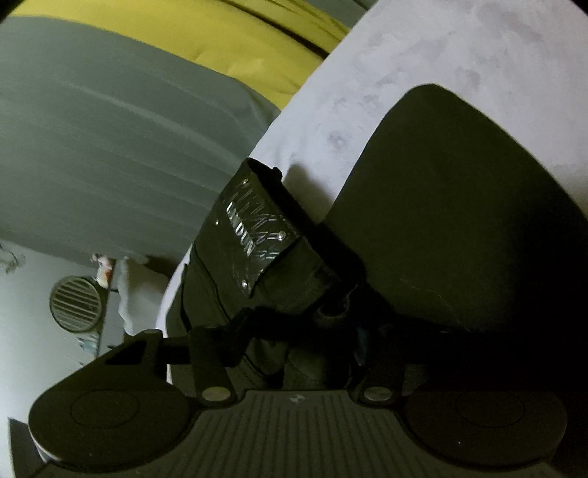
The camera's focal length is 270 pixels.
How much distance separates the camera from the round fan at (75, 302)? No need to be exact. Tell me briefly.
Looks like 176 centimeters.
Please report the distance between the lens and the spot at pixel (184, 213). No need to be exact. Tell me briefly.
It's 139 centimeters away.
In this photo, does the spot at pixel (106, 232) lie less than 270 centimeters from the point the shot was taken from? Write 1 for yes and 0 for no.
1
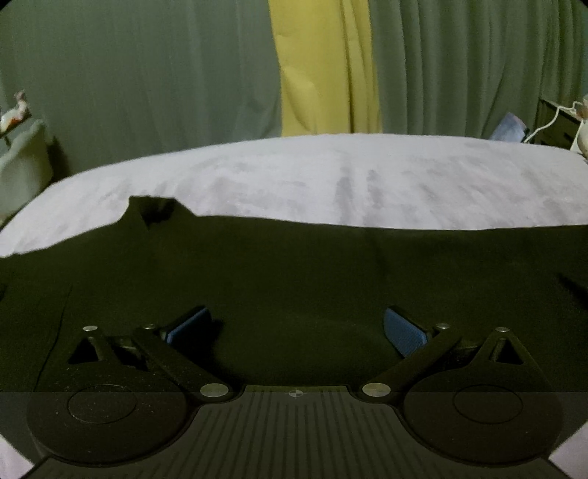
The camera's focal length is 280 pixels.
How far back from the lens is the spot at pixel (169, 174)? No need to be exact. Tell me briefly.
Looks like 42 centimeters.
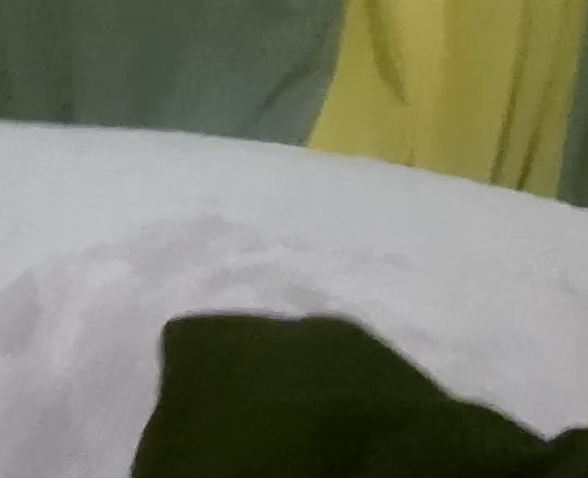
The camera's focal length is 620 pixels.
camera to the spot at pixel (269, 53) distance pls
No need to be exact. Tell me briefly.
I'd say 89 centimeters.
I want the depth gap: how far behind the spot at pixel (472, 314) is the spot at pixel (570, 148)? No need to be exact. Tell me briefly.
76 centimeters behind.
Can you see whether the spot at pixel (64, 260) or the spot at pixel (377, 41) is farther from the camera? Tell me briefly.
The spot at pixel (377, 41) lies farther out.
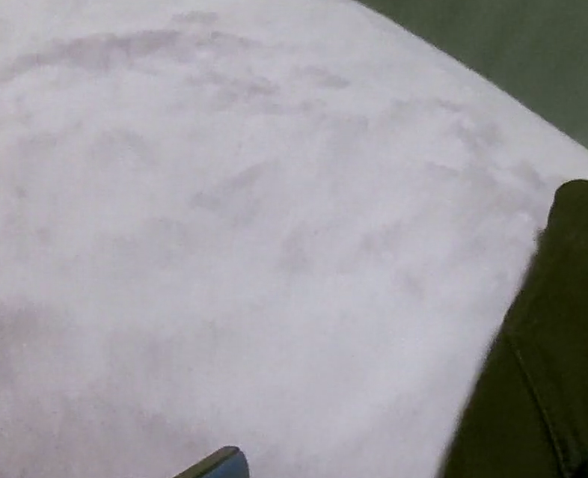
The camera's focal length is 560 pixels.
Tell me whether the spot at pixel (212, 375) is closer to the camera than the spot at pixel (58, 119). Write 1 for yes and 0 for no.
1
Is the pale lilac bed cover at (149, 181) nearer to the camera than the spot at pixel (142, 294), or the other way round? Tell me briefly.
Closer: the spot at pixel (142, 294)
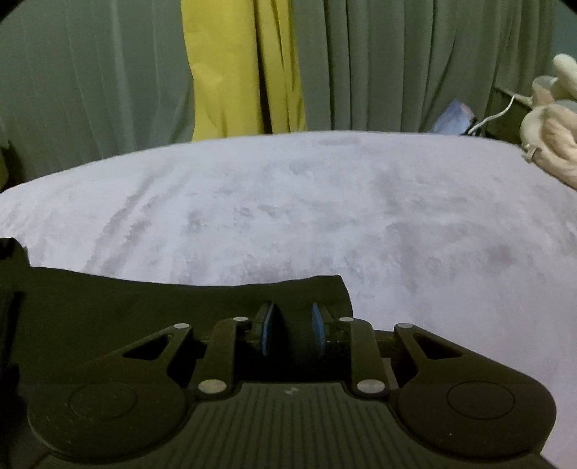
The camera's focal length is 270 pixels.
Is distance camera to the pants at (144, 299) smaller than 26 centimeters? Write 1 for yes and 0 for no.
1
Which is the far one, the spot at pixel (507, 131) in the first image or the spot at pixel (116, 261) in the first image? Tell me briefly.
The spot at pixel (116, 261) in the first image, I'd say.
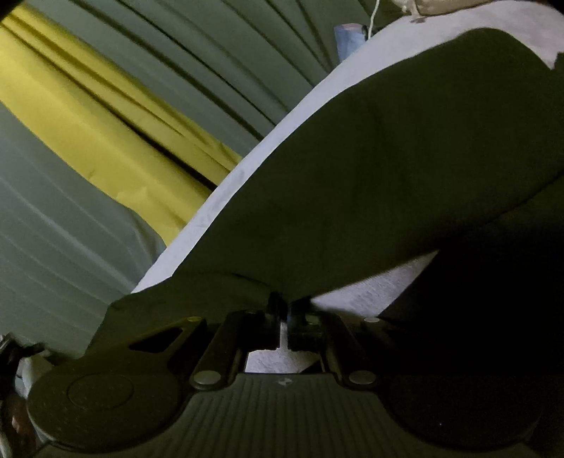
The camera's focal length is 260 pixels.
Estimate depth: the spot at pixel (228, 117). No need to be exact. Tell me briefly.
Maybe 91 centimeters.
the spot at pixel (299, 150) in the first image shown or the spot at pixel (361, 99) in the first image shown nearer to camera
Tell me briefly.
The spot at pixel (361, 99) in the first image shown, I think.
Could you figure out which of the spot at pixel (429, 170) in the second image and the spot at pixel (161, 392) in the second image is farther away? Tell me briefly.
I think the spot at pixel (429, 170) in the second image.
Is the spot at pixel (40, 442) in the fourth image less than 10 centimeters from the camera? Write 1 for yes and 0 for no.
0
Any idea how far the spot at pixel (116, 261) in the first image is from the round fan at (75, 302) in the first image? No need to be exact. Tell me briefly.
The distance is about 71 centimeters.
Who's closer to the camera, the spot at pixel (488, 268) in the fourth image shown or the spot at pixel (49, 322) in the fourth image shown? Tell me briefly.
The spot at pixel (49, 322) in the fourth image shown, I think.
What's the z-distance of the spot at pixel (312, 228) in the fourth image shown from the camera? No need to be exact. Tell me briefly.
About 26 centimeters.
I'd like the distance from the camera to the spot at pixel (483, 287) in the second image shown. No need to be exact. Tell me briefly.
Approximately 16 centimeters.
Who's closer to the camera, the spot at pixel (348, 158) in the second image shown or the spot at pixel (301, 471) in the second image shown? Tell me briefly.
The spot at pixel (301, 471) in the second image shown sits closer.
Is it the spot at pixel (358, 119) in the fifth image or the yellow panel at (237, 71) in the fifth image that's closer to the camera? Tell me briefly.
The yellow panel at (237, 71) in the fifth image, by the look of it.
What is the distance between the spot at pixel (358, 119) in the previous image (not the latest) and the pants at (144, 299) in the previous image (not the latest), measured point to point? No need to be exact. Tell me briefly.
That's roughly 113 centimeters.
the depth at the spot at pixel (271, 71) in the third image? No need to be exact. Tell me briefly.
It's 91 centimeters away.
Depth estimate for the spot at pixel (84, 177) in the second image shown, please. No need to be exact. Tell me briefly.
It's roughly 49 centimeters from the lens.
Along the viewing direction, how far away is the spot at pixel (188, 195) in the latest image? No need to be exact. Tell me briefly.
Close to 89 centimeters.
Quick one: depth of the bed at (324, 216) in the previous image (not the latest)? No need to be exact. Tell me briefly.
Somewhere near 25 centimeters.
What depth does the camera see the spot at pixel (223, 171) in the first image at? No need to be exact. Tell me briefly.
118 centimeters.
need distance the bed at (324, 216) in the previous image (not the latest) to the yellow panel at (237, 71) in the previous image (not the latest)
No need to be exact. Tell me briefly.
Around 79 centimeters, point to point.
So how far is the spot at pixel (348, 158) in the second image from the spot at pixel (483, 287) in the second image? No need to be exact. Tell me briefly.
Looks like 27 centimeters.
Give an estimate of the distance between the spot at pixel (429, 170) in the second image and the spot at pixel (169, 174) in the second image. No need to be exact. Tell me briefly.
Roughly 41 centimeters.
